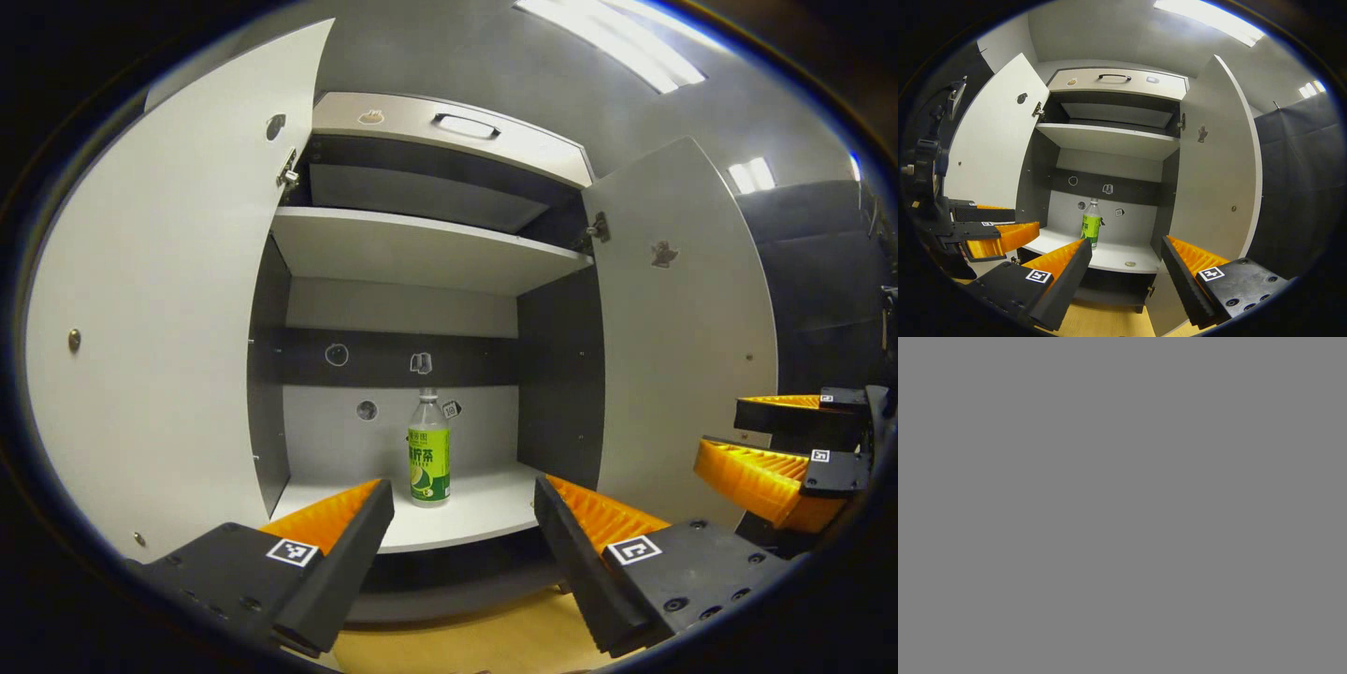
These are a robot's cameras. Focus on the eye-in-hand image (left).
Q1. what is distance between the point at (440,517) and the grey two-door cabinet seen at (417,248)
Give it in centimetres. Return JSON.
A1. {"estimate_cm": 46.6}

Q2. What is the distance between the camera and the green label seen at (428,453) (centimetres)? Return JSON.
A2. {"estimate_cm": 42.1}

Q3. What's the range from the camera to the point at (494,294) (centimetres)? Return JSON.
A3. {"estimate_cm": 67.3}

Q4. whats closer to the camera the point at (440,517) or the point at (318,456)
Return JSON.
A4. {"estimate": "point at (440,517)"}

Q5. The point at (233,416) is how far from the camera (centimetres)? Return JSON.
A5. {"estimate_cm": 21.6}

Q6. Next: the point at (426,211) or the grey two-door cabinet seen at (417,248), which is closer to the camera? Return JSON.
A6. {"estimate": "grey two-door cabinet seen at (417,248)"}

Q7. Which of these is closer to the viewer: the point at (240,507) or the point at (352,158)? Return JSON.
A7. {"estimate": "point at (240,507)"}

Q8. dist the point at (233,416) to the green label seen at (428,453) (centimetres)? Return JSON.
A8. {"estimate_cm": 29.0}

